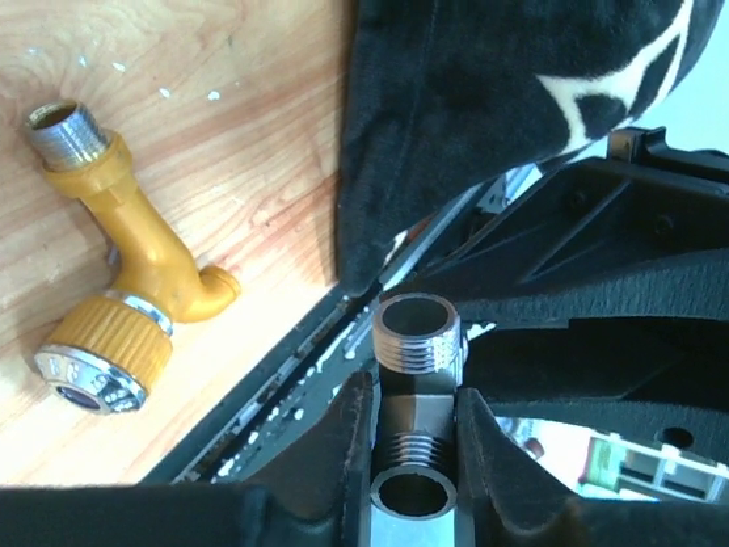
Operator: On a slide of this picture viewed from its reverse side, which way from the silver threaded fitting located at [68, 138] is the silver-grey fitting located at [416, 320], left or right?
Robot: Left.
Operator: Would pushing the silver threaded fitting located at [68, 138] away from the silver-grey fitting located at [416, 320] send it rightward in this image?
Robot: No.
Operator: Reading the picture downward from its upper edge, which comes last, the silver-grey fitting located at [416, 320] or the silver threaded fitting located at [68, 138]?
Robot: The silver-grey fitting.
